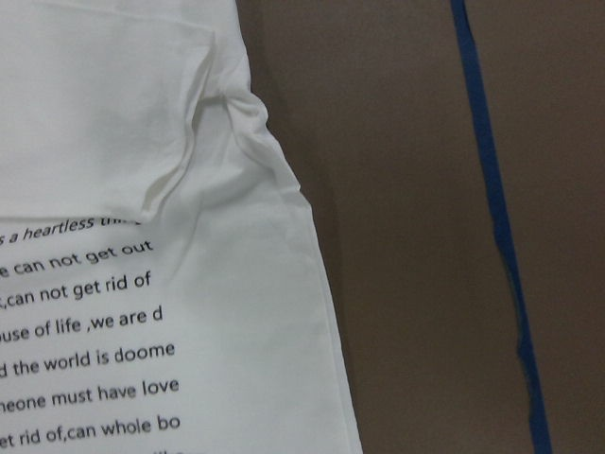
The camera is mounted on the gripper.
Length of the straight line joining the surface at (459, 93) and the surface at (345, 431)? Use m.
That's roughly 0.210 m.
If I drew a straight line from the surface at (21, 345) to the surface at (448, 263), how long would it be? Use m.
About 0.268 m apart.
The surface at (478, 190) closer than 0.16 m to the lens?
Nope.
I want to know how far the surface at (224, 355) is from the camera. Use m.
Maybe 0.263 m.
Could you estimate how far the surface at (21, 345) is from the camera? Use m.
I'd estimate 0.273 m.
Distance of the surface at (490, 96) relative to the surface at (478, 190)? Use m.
It's about 0.056 m.
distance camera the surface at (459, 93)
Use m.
Maybe 0.258 m.
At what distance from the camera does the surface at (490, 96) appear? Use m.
Roughly 0.256 m.
